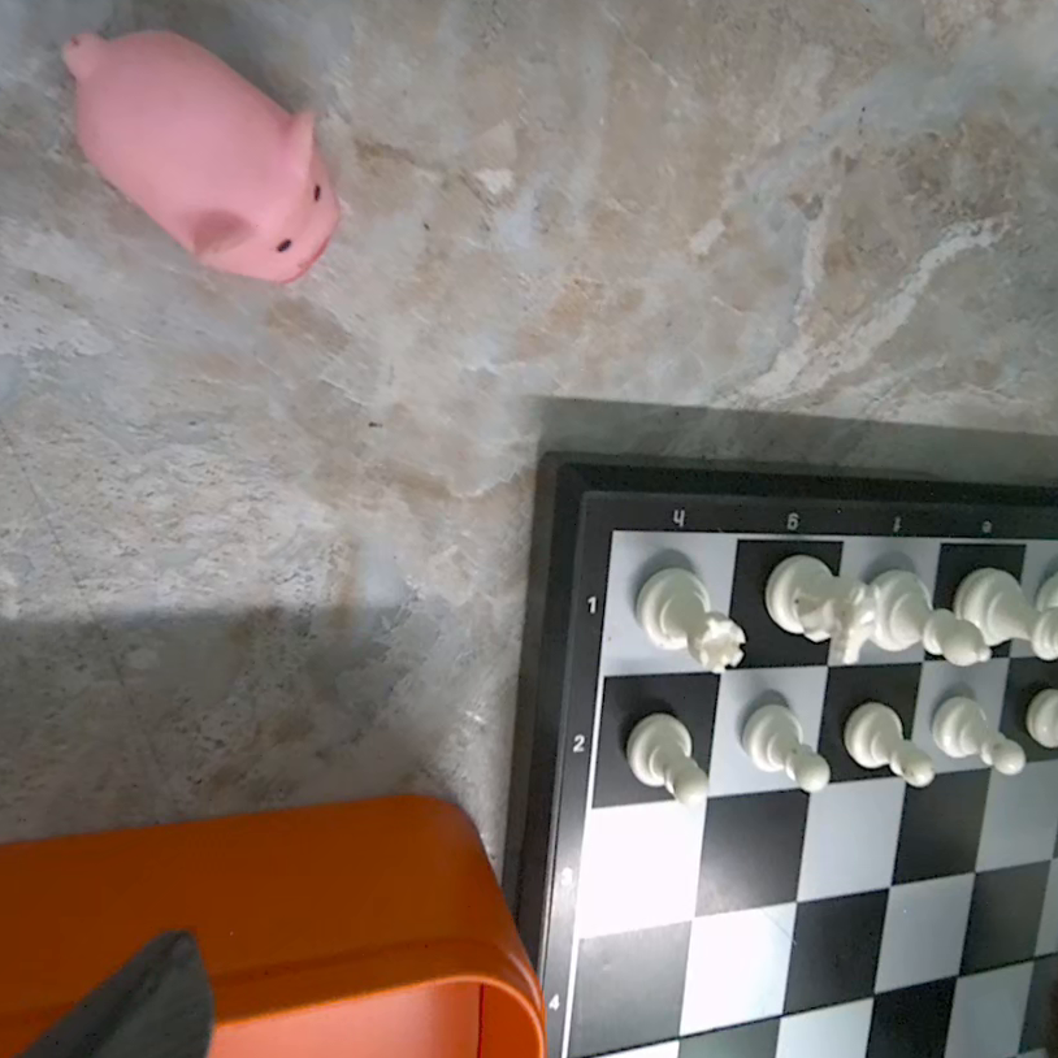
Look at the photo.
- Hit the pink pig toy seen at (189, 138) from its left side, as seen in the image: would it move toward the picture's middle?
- Yes
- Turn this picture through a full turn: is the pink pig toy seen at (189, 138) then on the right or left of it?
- Left
